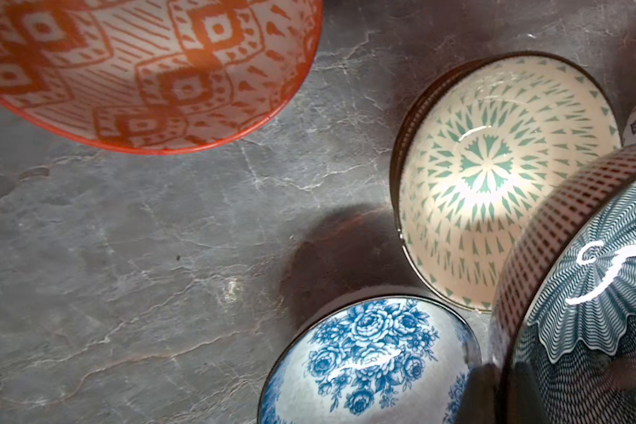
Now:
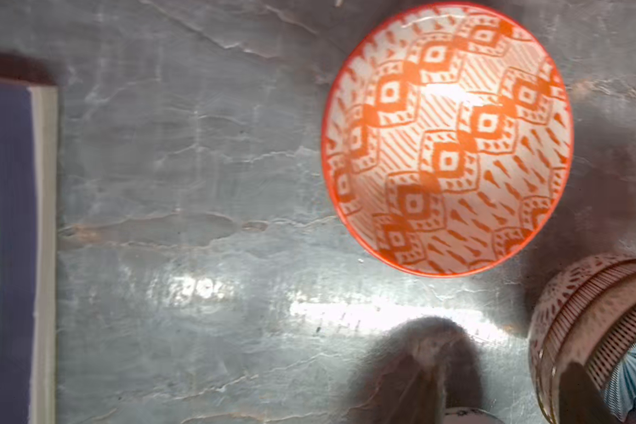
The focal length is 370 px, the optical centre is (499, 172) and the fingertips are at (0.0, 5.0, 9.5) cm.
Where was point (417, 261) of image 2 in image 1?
[167, 140]
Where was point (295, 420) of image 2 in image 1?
[206, 347]
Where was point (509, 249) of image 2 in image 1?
[285, 94]
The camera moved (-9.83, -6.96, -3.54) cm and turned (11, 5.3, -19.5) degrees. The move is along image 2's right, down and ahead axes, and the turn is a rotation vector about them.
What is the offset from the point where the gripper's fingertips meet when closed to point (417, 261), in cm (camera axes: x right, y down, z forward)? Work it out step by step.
Match in image 1: (167, 140)
Lens distortion: small
Corrected for the turn = (167, 140) rotated by (-11, -5.3, 19.5) degrees = (132, 88)
Shift in x = 132 - 417 = -285 px
Pixels from centre = 132 - 499 = -367 px
Depth = (focal length * move right - pixels from centre * move ahead) / shift = (370 * (-9.83) - (-367) * (-3.54)) / (-285) = (-3637.1 - 1299.18) / (-285) = -4936.28 / (-285) = 17.3 cm
Right of the camera ~ -3.8 cm
Down from the camera ~ 3.9 cm
Offset = (right, down, depth) - fingertips = (-3.8, 3.9, 17.3) - (0.0, 5.0, 9.5) = (-3.8, -1.1, 7.8) cm
If I closed now, would that point be between the fingertips? no
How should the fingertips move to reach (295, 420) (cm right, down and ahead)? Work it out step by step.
Match in image 1: (206, 347)
Lens distortion: small
Corrected for the turn = (206, 347) rotated by (-11, -5.3, 19.5) degrees = (48, 322)
Shift in x = 48 - 295 = -247 px
Pixels from centre = 48 - 499 = -451 px
Depth = (focal length * move right - pixels from centre * move ahead) / shift = (370 * (-9.83) - (-451) * (-3.54)) / (-247) = (-3637.1 - 1596.54) / (-247) = -5233.64 / (-247) = 21.2 cm
Right of the camera ~ -11.7 cm
Down from the camera ~ 13.4 cm
Offset = (right, down, depth) - fingertips = (-11.7, 13.4, 21.2) - (0.0, 5.0, 9.5) = (-11.7, 8.4, 11.7) cm
If I closed now, would that point be between the fingertips? no
